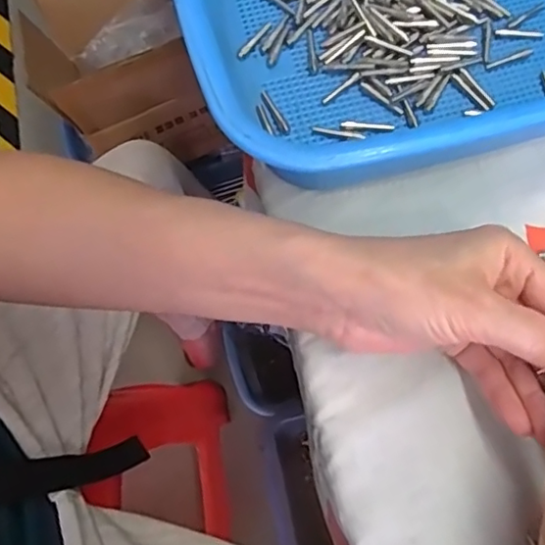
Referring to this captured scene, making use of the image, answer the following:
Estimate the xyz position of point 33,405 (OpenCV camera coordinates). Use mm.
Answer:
(-184, 102, 499)

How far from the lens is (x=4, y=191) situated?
0.278 meters

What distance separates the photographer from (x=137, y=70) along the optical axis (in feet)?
2.400

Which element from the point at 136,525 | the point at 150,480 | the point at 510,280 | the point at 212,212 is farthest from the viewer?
the point at 150,480

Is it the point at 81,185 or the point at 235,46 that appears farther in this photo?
the point at 235,46

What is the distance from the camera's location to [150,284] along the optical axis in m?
0.270

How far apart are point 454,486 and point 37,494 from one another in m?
0.289

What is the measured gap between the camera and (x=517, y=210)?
293mm

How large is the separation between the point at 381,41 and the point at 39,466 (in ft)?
1.184

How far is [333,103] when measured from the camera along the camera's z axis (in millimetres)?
318

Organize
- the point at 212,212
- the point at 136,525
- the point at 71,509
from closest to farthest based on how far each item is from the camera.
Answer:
the point at 212,212
the point at 71,509
the point at 136,525

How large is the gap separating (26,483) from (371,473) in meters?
0.257

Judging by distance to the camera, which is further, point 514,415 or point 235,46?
point 235,46

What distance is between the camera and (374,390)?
0.275 meters

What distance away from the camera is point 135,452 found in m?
0.558

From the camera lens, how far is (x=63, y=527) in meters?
0.436

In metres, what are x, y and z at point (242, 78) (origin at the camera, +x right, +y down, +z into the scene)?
(-0.016, -0.110, 0.324)

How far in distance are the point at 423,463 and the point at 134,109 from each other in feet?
2.141

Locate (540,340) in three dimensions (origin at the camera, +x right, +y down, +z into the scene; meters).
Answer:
(0.104, 0.026, 0.215)

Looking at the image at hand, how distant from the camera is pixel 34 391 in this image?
1.653 feet

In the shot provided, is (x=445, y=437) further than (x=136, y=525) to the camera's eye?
No

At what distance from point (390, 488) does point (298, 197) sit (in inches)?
5.83

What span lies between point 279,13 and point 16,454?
332mm
